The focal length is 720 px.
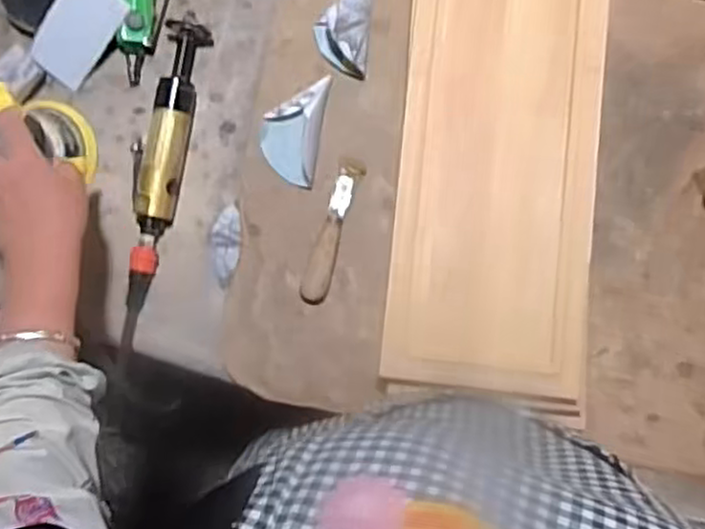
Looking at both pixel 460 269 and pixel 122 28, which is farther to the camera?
pixel 122 28

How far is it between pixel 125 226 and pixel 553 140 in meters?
0.44

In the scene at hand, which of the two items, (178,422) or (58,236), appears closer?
(58,236)

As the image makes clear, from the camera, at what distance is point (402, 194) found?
67.1 cm

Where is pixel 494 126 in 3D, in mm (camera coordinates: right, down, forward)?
(132, -129, 674)

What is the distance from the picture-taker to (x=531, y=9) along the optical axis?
0.68 metres

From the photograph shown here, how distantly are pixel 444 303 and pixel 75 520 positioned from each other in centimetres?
35.5

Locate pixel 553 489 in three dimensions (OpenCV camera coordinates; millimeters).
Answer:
(92, 103, 341)

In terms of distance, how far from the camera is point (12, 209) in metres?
0.58

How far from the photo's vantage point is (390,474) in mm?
330

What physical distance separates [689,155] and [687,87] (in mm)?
70

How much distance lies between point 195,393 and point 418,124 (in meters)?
0.48

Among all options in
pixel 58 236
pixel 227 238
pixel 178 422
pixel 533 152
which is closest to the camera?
pixel 58 236

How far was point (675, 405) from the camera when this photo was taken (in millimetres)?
698

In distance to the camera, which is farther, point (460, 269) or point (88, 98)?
point (88, 98)

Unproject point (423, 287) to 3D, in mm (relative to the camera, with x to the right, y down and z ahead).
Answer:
(65, 21, 668)

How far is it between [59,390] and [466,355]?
1.129 ft

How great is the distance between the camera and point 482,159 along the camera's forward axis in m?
0.67

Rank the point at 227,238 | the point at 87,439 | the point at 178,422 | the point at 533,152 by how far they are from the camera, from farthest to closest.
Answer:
the point at 178,422 > the point at 227,238 > the point at 533,152 > the point at 87,439

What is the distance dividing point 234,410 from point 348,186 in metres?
0.39

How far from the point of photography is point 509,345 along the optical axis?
0.66 m

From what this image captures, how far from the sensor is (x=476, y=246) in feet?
2.21

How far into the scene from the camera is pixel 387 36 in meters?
0.74
